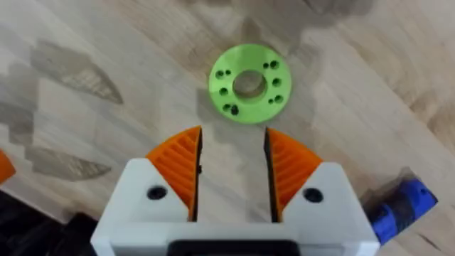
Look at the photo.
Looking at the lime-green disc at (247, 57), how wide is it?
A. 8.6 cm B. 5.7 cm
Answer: A
